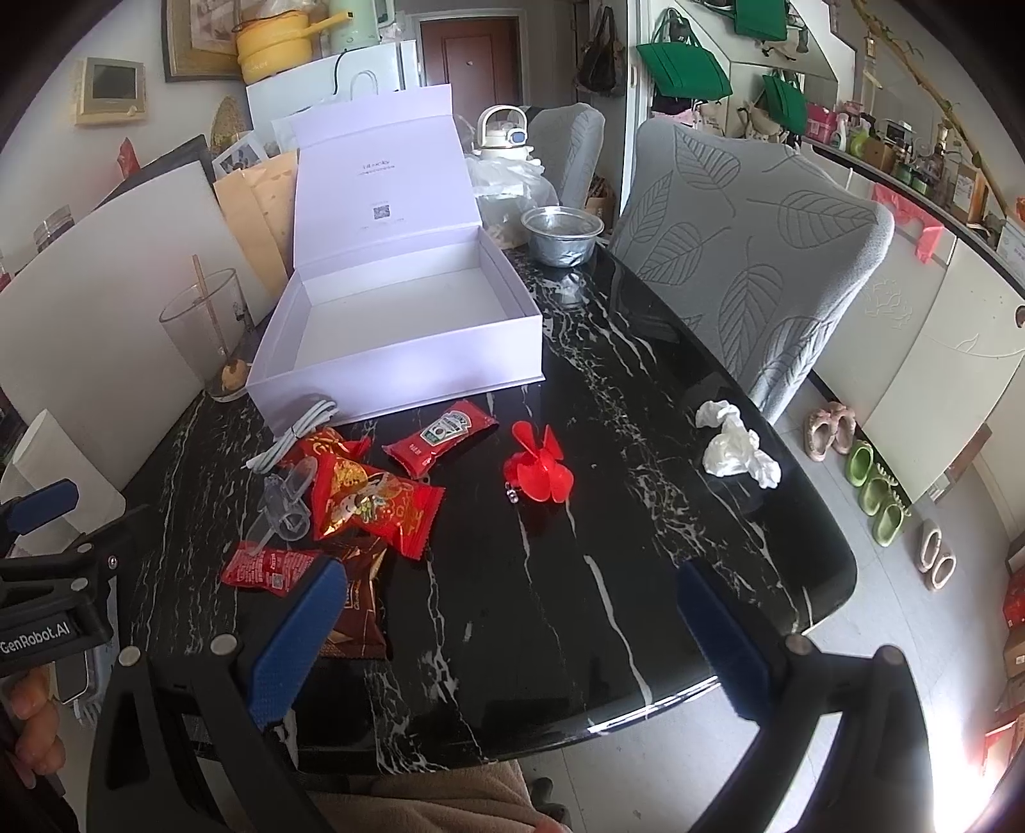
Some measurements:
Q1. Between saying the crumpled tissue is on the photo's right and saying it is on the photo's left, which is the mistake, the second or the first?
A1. The second.

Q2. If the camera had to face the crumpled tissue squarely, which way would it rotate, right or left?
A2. Right.

